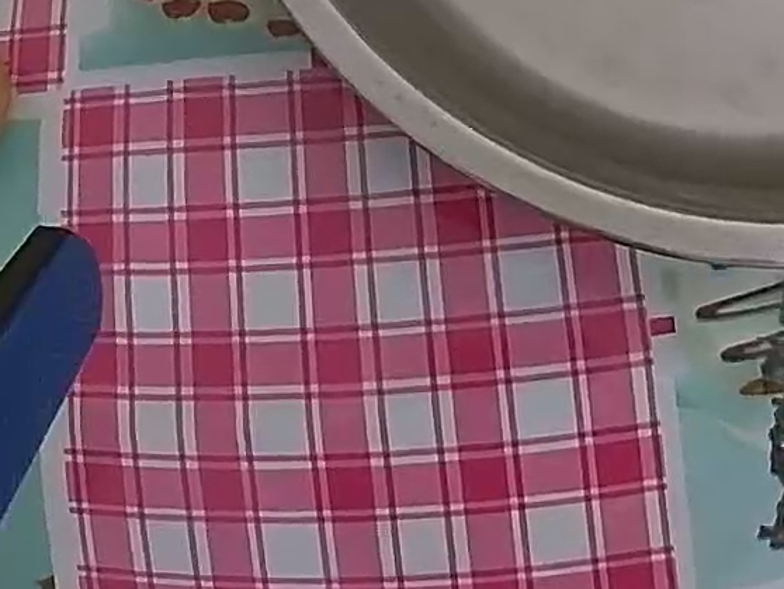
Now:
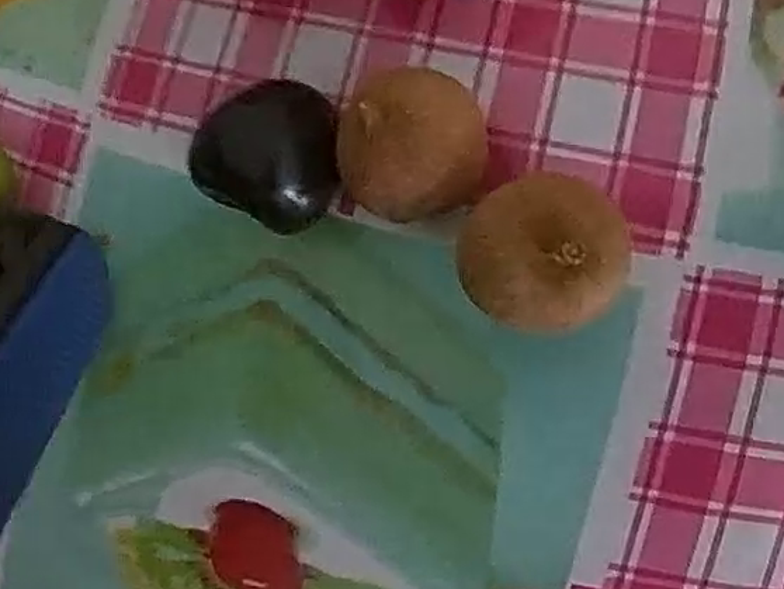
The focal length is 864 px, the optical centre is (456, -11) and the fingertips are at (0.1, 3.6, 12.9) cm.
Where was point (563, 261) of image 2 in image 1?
out of view
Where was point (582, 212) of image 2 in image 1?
out of view
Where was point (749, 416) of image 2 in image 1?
[124, 191]
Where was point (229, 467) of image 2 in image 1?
out of view
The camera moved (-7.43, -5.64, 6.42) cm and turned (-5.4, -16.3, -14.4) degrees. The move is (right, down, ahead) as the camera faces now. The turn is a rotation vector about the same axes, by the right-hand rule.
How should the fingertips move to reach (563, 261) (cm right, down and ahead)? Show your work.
Same point in image 1: out of view, so can't triangulate
Depth by eye ≈ 11.9 cm
Right of the camera ≈ 1.5 cm
Down from the camera ≈ 3.9 cm
From the fingertips = (right, down, depth) − fingertips = (1.5, 3.9, 11.9) − (0.1, 3.6, 12.9) = (1.4, 0.3, -1.0) cm
Would closing now pinch that exact spot? yes
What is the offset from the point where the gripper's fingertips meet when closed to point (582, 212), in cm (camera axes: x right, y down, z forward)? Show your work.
Same point in image 1: out of view, so can't triangulate
Depth by eye ≈ 12.3 cm
Right of the camera = (x − centre x) × depth ÷ focal length = (582 − 456) × 12.3 ÷ 864 = 1.8 cm
Down from the camera = (y − centre y) × depth ÷ focal length = (212 − (-11)) × 12.3 ÷ 864 = 3.2 cm
From the fingertips = (right, down, depth) − fingertips = (1.8, 3.2, 12.3) − (0.1, 3.6, 12.9) = (1.7, -0.4, -0.6) cm
Would closing now pinch that exact spot? yes
